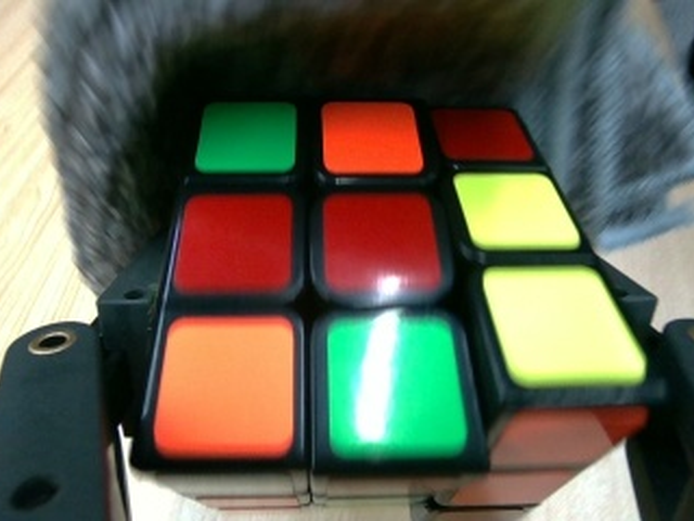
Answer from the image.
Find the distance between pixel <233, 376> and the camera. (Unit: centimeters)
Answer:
6.2 centimeters
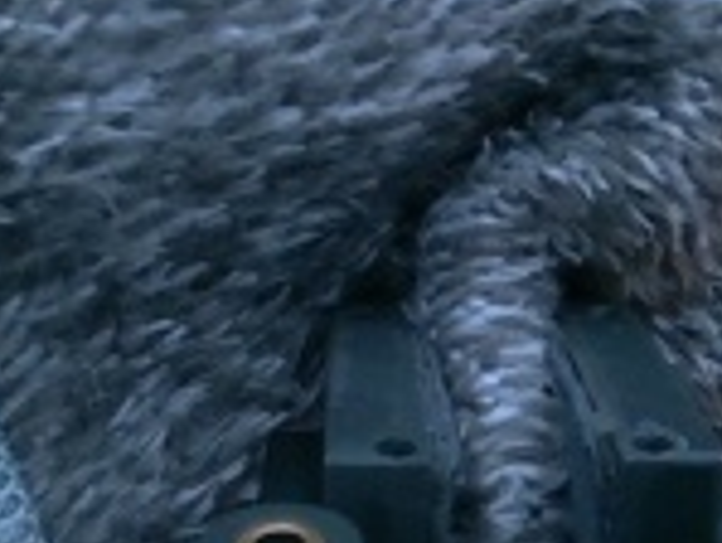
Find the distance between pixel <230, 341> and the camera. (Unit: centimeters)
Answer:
8.5 centimeters
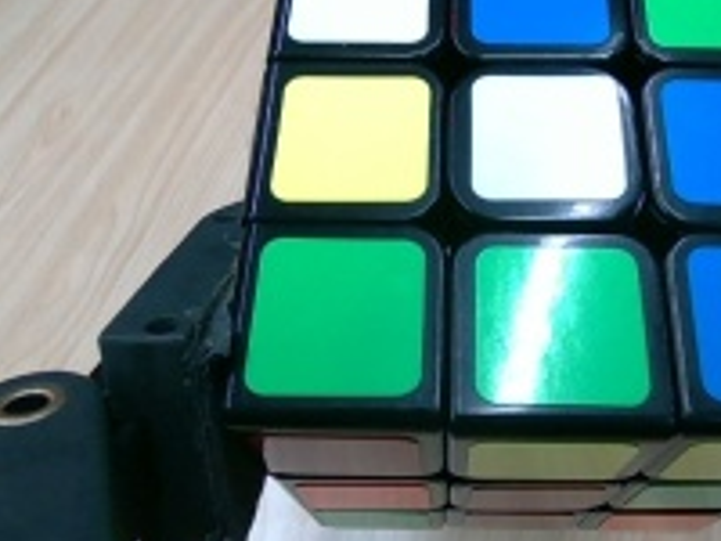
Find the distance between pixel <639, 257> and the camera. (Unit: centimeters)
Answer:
7.8 centimeters
